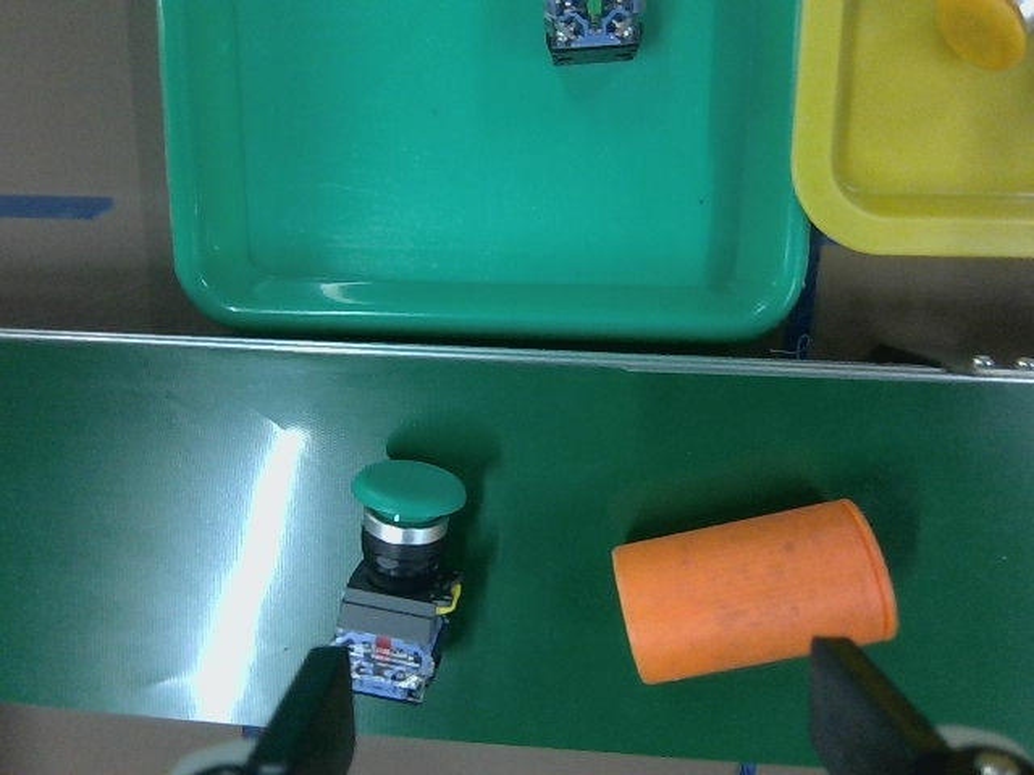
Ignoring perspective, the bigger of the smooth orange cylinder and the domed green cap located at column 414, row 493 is the smooth orange cylinder.
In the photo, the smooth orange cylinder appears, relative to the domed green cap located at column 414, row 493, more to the right.
